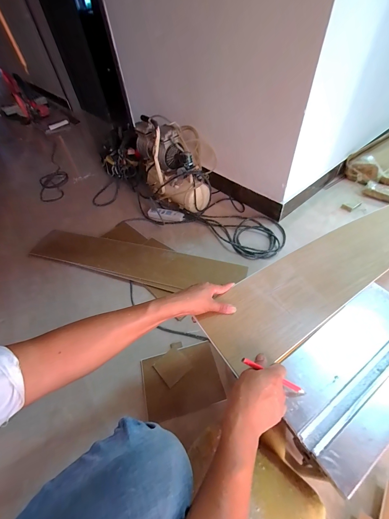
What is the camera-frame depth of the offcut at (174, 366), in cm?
73.9
